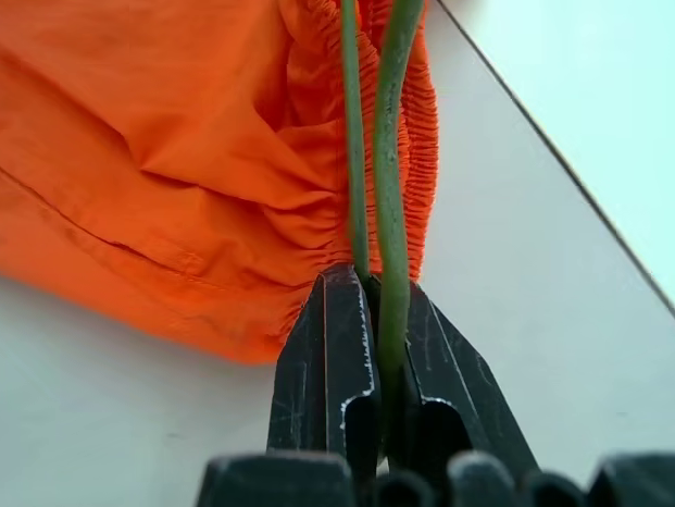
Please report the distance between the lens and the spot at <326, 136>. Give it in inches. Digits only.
4.6
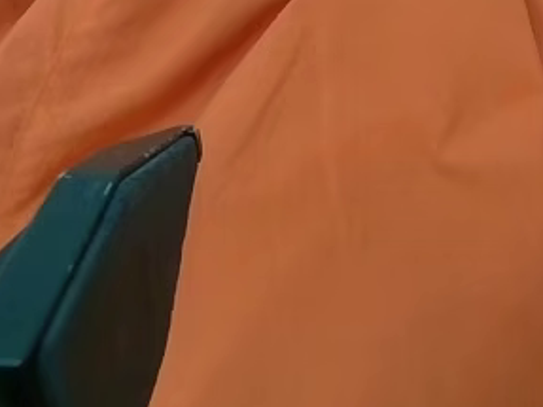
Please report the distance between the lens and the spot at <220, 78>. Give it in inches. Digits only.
8.1
